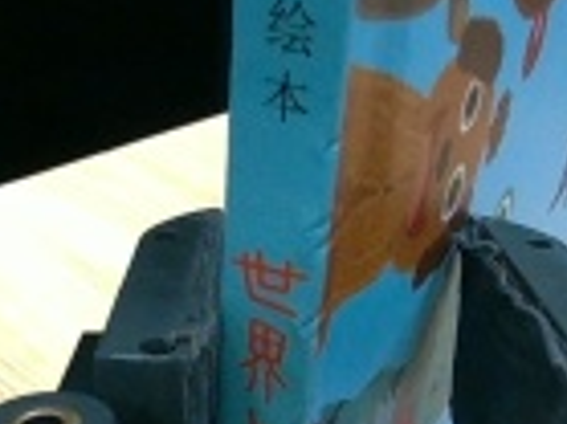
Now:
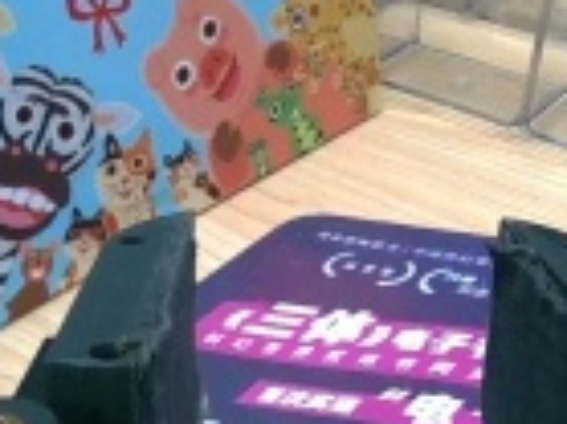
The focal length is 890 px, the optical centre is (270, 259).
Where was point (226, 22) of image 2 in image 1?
out of view
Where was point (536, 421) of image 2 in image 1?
on the gripper
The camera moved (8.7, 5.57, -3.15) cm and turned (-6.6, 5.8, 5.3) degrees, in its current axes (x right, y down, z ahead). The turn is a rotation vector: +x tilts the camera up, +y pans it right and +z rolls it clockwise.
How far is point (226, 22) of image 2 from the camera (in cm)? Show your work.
Same point in image 1: out of view, so can't triangulate
Estimated depth ≈ 30.4 cm
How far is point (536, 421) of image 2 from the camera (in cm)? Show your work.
Same point in image 1: it moves with the camera, so can't triangulate
Estimated depth ≈ 9.1 cm
